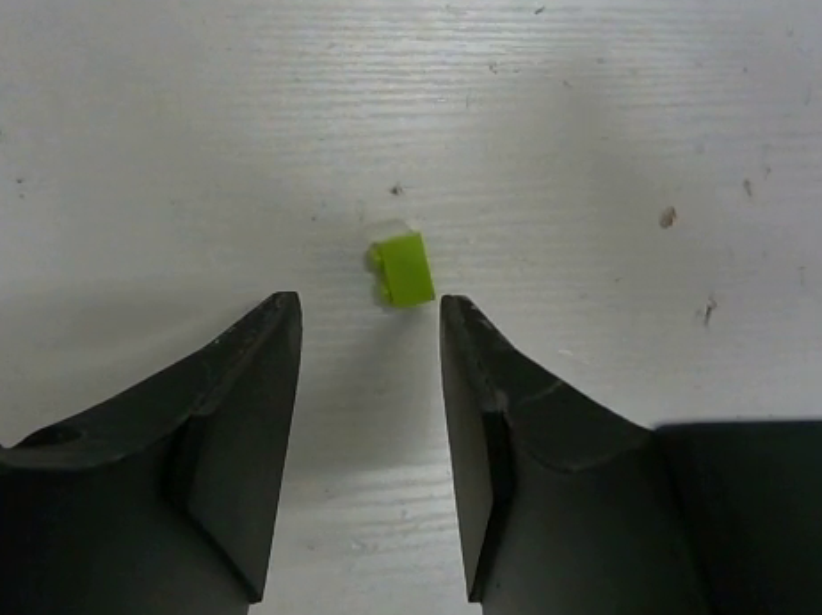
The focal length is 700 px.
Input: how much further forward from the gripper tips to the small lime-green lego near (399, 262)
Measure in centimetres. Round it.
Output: 1 cm
